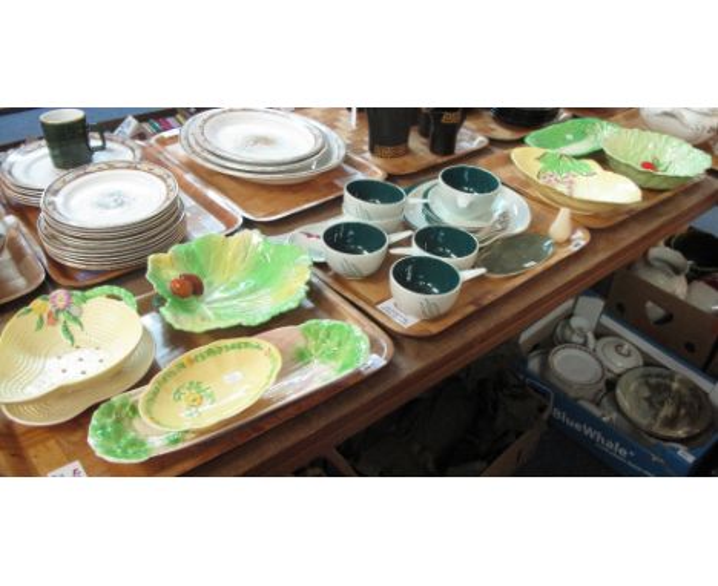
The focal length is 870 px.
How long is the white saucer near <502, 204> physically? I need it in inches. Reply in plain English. The estimated length of the white saucer near <502, 204> is 7.4 inches.
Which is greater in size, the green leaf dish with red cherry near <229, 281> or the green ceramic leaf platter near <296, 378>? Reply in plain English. Out of the green leaf dish with red cherry near <229, 281> and the green ceramic leaf platter near <296, 378>, the one that is bigger in person is the green ceramic leaf platter.
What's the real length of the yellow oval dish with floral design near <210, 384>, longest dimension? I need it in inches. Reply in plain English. The longest visible dimension of the yellow oval dish with floral design near <210, 384> is 6.9 inches.
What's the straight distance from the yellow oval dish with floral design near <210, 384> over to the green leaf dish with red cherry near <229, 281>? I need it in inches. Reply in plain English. The estimated distance from the green leaf dish with red cherry near <229, 281> to the yellow oval dish with floral design near <210, 384> is 7.1 inches.
